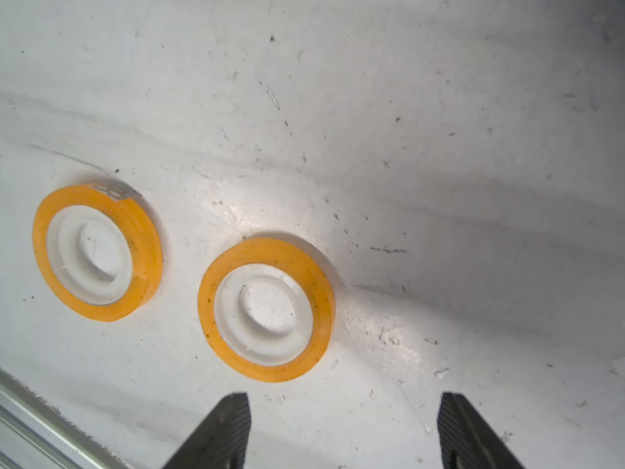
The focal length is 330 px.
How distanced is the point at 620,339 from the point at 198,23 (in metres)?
0.176

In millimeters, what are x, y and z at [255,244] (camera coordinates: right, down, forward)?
(-21, 3, 124)

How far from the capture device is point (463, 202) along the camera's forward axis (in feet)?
0.348

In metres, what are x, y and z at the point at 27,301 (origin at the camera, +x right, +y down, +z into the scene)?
(-0.131, 0.029, 0.167)

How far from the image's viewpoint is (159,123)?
0.128m

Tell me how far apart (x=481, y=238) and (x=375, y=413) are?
0.259 feet

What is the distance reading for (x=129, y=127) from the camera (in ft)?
0.432

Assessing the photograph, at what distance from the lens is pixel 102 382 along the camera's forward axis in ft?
0.551

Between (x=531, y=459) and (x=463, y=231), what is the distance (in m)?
0.090

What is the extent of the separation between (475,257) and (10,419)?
244mm

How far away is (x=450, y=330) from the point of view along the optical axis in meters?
0.118

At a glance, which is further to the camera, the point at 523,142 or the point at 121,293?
the point at 121,293

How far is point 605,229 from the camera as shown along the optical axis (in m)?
0.096

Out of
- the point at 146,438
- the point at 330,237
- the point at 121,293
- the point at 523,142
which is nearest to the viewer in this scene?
the point at 523,142

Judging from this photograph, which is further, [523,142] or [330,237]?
[330,237]

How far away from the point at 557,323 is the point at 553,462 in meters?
0.055

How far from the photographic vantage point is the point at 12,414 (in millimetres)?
190

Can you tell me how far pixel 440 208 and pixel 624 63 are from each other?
64mm

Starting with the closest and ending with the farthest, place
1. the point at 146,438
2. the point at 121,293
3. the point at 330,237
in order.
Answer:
the point at 330,237, the point at 121,293, the point at 146,438

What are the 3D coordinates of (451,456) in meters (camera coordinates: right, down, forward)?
(0.040, 0.060, 0.092)

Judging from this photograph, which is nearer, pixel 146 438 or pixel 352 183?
pixel 352 183

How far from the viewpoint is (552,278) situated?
104 mm

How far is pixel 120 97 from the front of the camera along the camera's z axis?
5.11 inches
